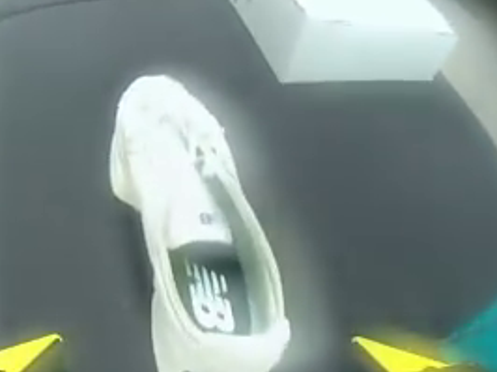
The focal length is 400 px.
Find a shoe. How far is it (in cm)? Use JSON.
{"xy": [197, 234], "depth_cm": 25.9}
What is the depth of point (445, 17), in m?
2.42
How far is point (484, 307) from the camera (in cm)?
35.6
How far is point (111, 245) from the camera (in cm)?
33.2
